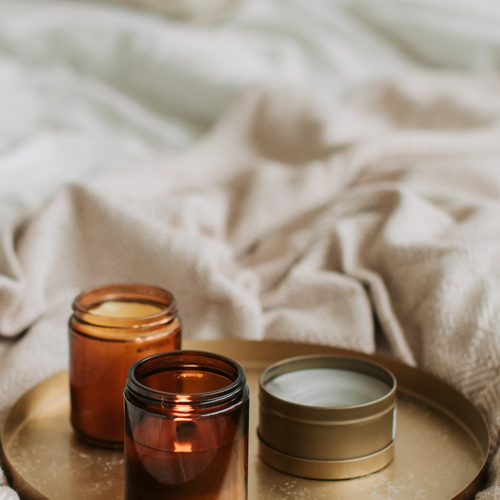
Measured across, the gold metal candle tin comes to 8.4 cm.
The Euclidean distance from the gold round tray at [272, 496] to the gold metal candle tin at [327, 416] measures 5.8 cm.
